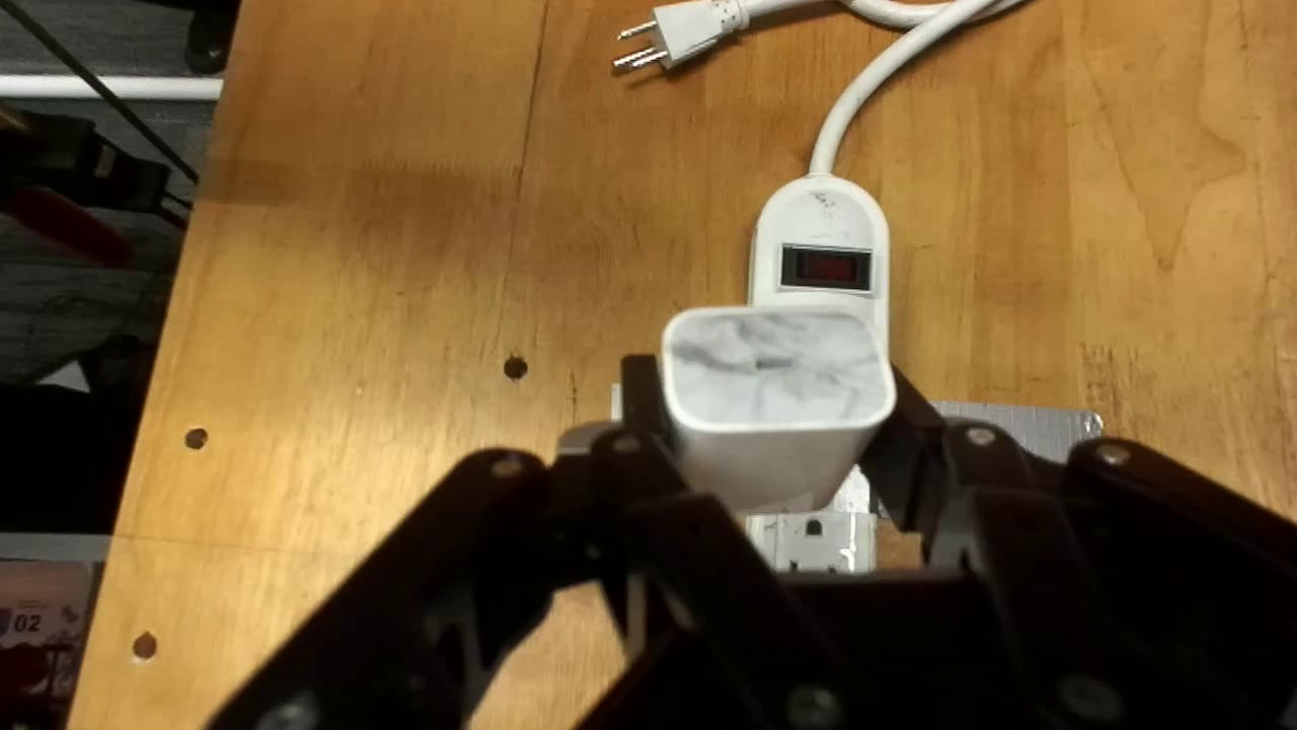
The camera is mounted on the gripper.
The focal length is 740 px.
[request] How wide is the white block at (x=775, y=369) from the gripper's point of view in m? Digits only.
[reply] 0.043
[request] Estimate depth: the white block at (x=775, y=369). Answer in m. Digits only.
[reply] 0.142
